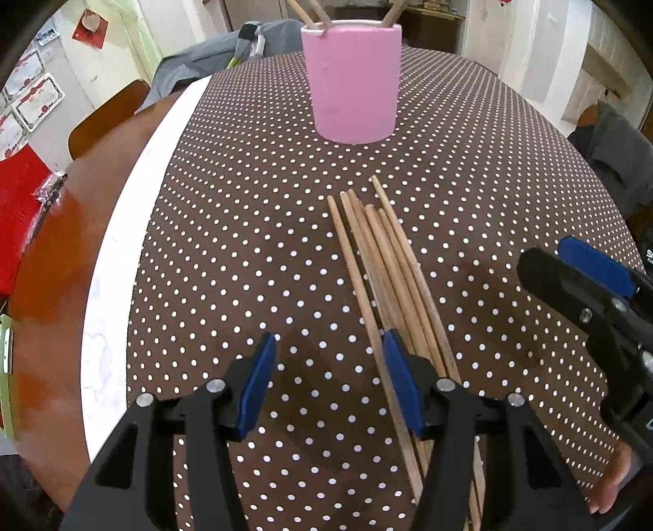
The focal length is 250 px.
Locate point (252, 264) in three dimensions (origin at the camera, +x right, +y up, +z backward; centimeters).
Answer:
(-4.8, 0.6, -15.3)

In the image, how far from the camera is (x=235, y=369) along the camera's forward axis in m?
0.09

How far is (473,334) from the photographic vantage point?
122 mm

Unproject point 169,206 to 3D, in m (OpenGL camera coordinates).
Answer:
(-0.142, 0.060, -0.187)

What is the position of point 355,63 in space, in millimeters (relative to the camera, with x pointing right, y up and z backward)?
(19, 147, -130)

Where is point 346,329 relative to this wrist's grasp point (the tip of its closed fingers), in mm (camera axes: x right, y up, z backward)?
(10, 5, 0)

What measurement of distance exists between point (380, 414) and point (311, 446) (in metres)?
0.04

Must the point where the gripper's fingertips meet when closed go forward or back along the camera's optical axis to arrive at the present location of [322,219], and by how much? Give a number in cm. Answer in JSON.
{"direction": "forward", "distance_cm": 3.3}

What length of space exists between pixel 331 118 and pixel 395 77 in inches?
2.58

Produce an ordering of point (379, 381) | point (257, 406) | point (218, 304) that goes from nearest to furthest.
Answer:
point (257, 406), point (379, 381), point (218, 304)

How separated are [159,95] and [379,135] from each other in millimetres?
602

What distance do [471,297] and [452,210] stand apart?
0.07m

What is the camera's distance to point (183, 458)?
101 millimetres

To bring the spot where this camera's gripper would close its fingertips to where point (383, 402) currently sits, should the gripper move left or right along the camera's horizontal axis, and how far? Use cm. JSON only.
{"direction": "right", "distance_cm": 2.8}

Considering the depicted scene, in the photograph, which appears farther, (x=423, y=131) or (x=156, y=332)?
(x=423, y=131)

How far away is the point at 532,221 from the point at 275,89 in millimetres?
339

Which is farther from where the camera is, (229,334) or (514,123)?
(514,123)

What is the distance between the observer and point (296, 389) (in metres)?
0.12

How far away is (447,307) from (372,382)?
59mm

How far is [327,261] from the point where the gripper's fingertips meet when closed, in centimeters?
4.6

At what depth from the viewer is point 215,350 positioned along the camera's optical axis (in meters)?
0.13

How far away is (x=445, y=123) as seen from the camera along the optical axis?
0.684 feet

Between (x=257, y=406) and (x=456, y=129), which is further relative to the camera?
(x=456, y=129)

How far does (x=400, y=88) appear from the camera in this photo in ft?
0.81

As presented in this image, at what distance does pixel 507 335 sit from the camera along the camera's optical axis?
11.8cm

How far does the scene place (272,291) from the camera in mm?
144

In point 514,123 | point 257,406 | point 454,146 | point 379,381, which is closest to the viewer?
point 257,406
